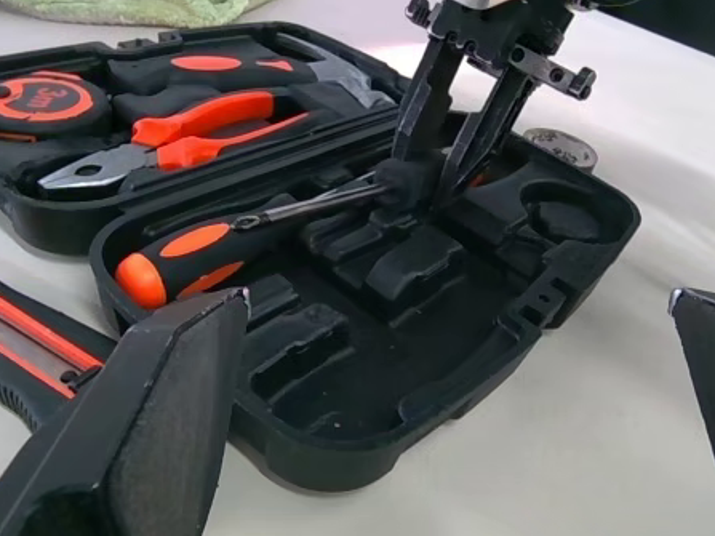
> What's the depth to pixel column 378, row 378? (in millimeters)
217 millimeters.
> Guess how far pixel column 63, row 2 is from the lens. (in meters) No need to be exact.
0.44 meters.
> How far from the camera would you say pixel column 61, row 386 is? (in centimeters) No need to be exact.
20 centimeters.
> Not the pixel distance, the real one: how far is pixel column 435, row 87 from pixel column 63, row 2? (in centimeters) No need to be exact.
31 centimeters.
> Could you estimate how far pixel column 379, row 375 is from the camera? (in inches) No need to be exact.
9 inches.
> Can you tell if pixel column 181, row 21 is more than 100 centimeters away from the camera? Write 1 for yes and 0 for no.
0
